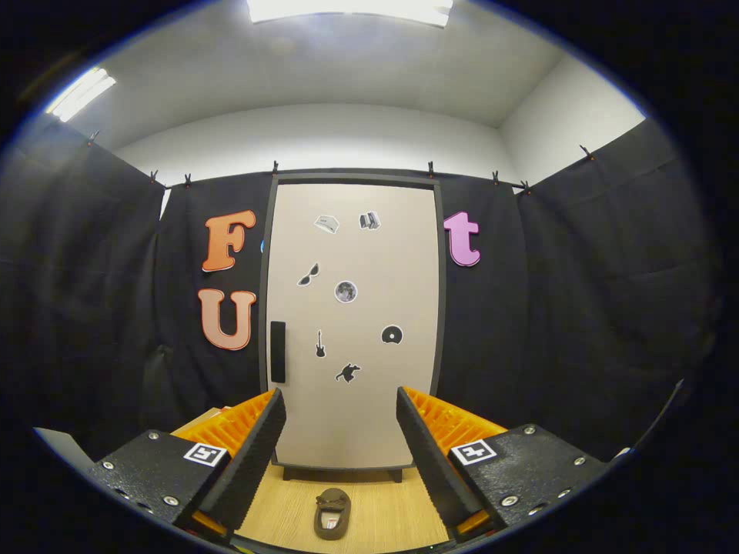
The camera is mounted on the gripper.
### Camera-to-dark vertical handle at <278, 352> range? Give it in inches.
About 16.9 inches from the camera.

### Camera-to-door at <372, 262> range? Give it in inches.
About 19.0 inches from the camera.

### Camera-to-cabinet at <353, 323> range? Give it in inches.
About 18.3 inches from the camera.

